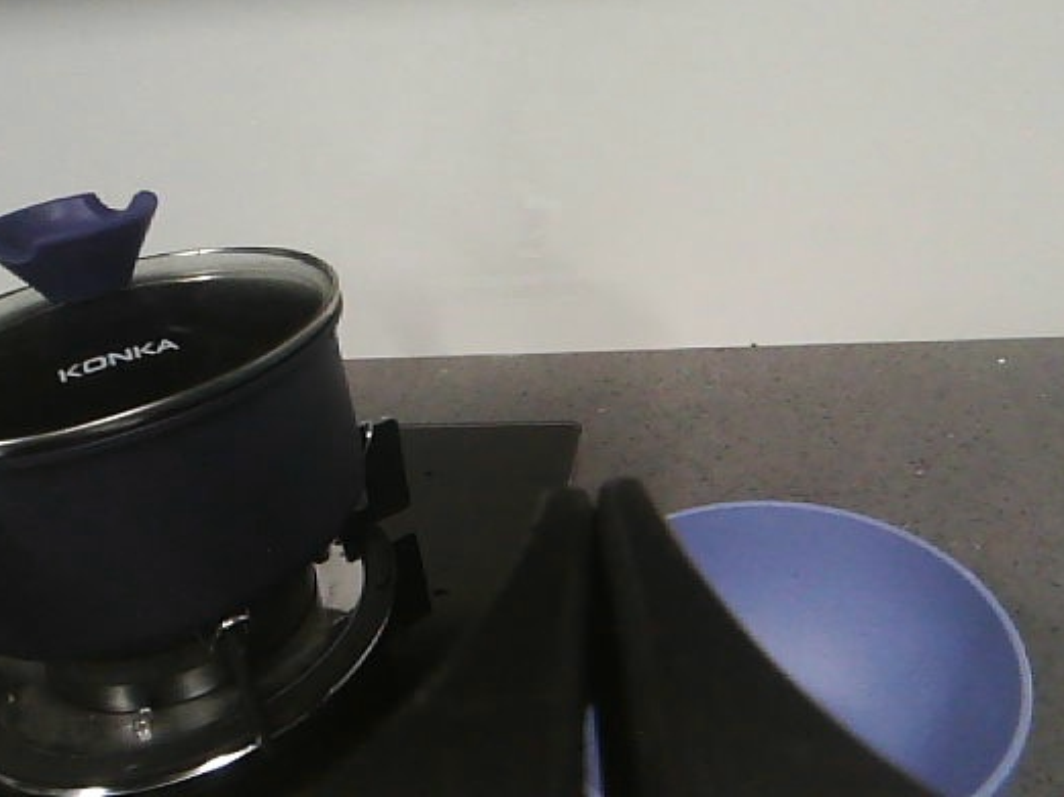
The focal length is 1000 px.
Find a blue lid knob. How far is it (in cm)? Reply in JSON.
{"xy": [70, 246], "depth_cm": 35.6}
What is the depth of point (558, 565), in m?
0.09
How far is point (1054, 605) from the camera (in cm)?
41.0
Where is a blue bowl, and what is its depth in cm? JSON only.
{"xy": [873, 622], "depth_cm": 35.2}
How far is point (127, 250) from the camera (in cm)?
36.9
